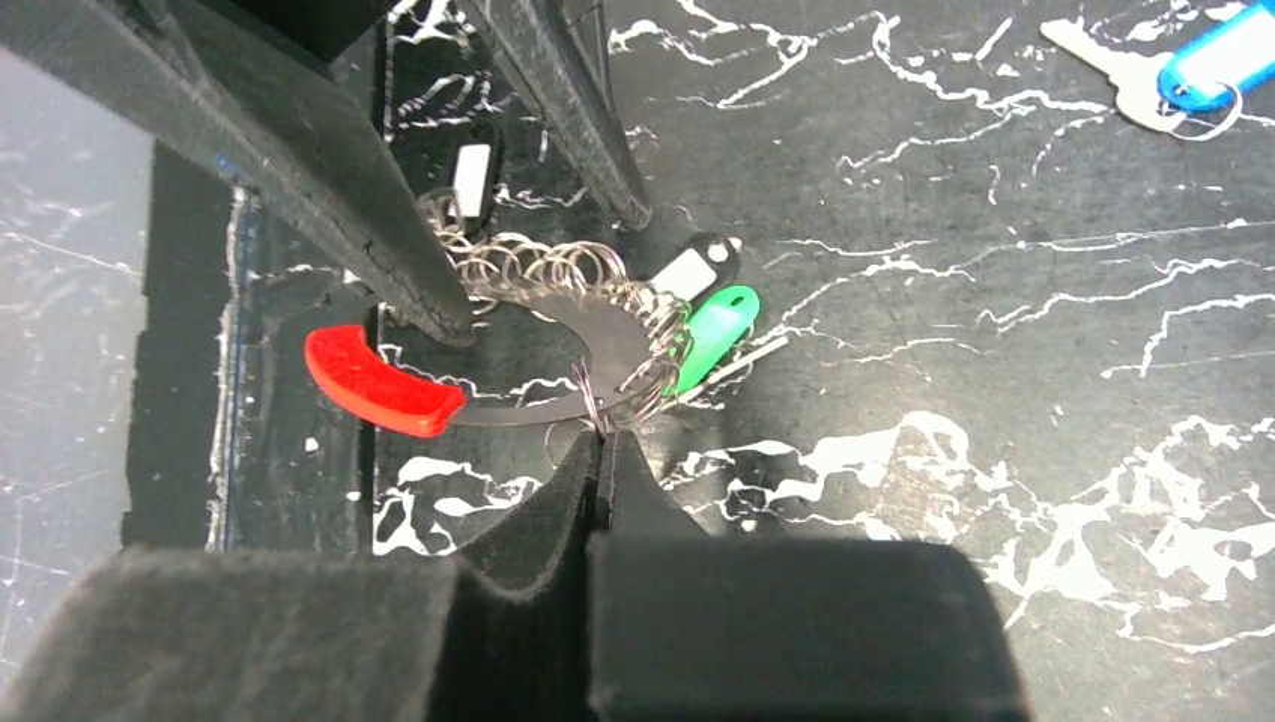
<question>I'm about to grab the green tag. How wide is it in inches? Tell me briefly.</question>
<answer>The green tag: about 0.7 inches.</answer>
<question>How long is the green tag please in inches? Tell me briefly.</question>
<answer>Maybe 1.4 inches.</answer>
